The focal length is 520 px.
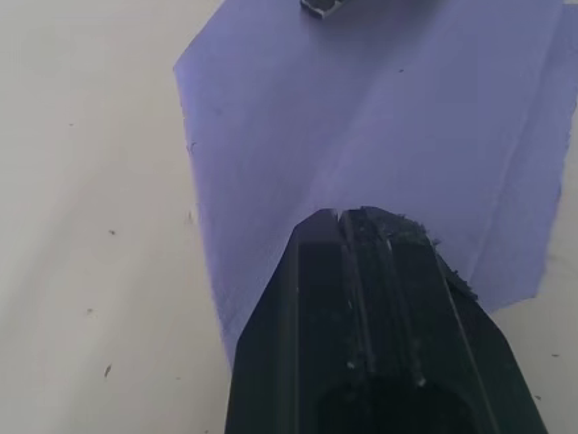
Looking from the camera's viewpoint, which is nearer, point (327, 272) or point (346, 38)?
point (327, 272)

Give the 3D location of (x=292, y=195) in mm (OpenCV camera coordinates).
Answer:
(1, -4, 101)

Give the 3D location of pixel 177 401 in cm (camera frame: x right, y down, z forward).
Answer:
(-1.9, 3.1, 9.1)

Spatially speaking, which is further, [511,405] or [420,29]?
[420,29]

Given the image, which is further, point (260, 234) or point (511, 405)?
point (260, 234)

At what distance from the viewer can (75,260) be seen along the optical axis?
0.350 ft

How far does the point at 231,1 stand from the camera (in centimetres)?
12.4

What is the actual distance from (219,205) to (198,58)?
0.039 meters

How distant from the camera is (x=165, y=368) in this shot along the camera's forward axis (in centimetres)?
9.4

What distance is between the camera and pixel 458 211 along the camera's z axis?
97 millimetres

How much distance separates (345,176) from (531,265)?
1.50 inches

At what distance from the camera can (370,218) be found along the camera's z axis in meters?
0.080

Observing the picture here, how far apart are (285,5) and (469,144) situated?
0.180 ft

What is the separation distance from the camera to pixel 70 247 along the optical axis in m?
0.108

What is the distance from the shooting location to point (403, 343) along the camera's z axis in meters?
0.059

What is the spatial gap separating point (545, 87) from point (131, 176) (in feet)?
0.297

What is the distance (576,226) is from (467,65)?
0.041 meters

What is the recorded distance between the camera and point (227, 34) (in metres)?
0.120

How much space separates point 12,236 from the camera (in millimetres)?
112

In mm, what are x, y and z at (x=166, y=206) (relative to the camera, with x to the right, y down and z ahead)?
(-25, -2, 107)

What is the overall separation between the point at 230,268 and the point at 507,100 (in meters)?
0.067
